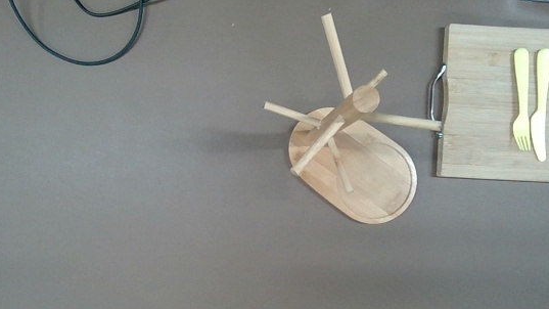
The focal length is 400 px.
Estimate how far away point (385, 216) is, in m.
0.630
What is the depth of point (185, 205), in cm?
63.3
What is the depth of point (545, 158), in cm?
62.5
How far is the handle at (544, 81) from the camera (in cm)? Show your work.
Physical size ≈ 9.5 cm
Opposite edges: (544, 49), (544, 111)
Size in the image = 111 - 49 = 62 px
Depth = focal length · physical size / size in the image = 400 · 9.5 / 62 = 61.3 cm
